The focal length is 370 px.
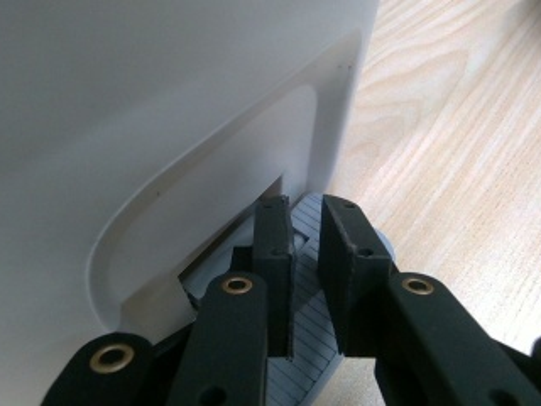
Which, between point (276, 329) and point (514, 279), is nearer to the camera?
point (276, 329)

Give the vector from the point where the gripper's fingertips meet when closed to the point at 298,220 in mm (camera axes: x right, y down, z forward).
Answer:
(-3, -1, -6)

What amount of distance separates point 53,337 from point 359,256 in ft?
0.180

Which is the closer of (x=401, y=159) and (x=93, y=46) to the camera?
(x=93, y=46)

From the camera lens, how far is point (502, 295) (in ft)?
0.382

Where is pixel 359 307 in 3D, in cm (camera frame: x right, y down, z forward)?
(1.7, 2.0, 7.1)

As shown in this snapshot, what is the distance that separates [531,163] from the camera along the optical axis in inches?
5.89

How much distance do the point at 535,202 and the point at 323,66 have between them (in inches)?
4.29

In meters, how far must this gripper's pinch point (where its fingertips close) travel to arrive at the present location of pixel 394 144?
0.070

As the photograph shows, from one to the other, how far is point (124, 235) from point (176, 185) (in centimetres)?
1.3

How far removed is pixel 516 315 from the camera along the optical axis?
0.112 m

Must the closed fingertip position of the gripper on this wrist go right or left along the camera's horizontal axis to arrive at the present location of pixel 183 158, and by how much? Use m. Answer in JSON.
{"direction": "left", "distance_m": 0.026}

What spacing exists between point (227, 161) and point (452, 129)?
0.129m

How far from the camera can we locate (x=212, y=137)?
67 mm

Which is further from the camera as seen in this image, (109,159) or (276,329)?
(276,329)

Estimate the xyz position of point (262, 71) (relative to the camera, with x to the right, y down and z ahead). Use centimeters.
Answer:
(-0.1, -2.4, 6.7)

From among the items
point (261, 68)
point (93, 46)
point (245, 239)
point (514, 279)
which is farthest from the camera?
point (514, 279)

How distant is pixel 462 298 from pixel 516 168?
0.068 meters

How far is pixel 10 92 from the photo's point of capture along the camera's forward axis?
0.040 m

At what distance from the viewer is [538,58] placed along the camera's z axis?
0.194m

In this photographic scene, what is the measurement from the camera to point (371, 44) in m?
0.206

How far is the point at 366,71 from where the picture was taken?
0.626ft

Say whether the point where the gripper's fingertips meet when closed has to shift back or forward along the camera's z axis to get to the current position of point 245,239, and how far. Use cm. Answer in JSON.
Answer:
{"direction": "back", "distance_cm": 1.8}

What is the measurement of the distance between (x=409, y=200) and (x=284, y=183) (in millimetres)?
65

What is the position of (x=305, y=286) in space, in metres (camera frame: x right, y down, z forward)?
(0.009, 0.022, 0.096)

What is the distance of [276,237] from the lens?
79mm

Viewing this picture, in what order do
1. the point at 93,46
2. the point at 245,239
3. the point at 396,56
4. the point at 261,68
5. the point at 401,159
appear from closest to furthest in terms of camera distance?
the point at 93,46 → the point at 261,68 → the point at 245,239 → the point at 401,159 → the point at 396,56
